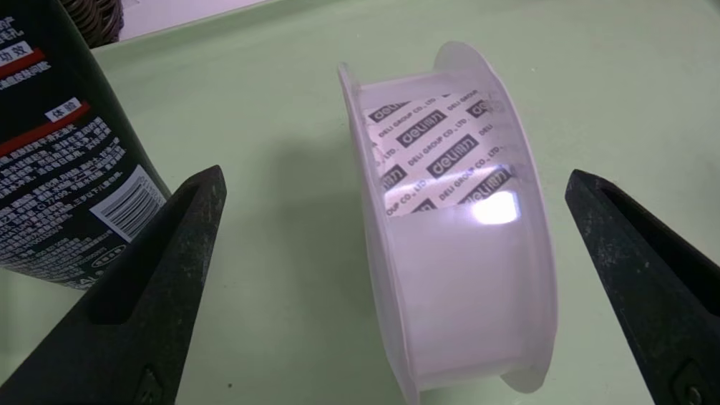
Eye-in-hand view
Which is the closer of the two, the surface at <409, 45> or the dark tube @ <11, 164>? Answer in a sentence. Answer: Depth-wise, of the surface at <409, 45> and the dark tube @ <11, 164>, the nearer is the dark tube @ <11, 164>.
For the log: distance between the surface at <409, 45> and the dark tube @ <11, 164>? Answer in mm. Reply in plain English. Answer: Straight-line distance, the surface at <409, 45> to the dark tube @ <11, 164>: 184 millimeters.
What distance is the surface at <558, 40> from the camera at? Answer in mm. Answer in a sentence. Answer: The distance from the camera to the surface at <558, 40> is 237 millimeters.
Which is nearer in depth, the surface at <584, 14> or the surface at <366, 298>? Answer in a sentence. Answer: The surface at <584, 14> and the surface at <366, 298> differ in depth, and the closer of them is the surface at <366, 298>.
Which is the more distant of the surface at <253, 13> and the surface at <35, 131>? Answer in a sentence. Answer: Out of the surface at <253, 13> and the surface at <35, 131>, the one further from the camera is the surface at <253, 13>.
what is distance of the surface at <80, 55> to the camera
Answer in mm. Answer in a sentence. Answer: By my estimate, the surface at <80, 55> is 114 millimeters from the camera.
